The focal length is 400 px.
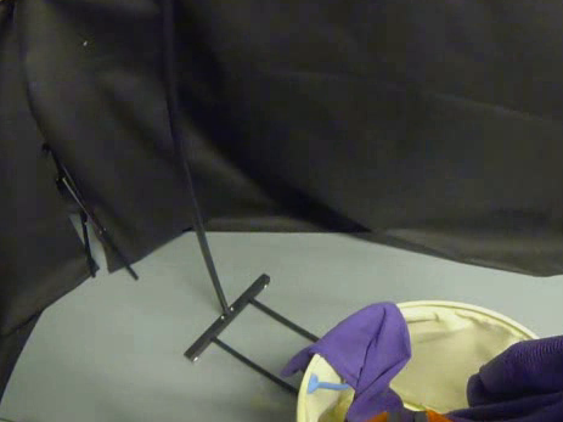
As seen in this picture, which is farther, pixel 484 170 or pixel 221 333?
pixel 221 333

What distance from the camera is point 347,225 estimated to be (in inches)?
41.60

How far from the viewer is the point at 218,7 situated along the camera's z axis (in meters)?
0.654

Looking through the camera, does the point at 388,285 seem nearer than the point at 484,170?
No

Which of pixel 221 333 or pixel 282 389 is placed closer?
pixel 282 389

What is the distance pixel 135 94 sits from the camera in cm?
85.3

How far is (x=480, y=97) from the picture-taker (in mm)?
678

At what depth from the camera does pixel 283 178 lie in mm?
943

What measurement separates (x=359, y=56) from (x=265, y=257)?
2.176 feet

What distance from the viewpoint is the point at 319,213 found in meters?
1.039

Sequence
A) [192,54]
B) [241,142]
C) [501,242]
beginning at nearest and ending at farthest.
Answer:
[192,54] → [241,142] → [501,242]

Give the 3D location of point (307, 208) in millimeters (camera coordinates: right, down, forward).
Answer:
(67, -7, 1033)

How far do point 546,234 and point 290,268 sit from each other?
773 mm

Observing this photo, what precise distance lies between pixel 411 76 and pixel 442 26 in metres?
0.130

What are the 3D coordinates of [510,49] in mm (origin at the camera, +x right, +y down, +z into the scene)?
(400, -363, 584)

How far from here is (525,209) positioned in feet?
2.922

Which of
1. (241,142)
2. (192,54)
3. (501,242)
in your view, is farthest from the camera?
(501,242)

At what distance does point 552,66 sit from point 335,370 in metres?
0.733

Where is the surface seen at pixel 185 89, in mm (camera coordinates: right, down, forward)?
(-224, -293, 800)

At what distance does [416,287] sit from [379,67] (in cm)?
68.8

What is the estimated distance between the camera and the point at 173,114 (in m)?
0.632

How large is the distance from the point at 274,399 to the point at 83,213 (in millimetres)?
778

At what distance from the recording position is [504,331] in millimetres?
498
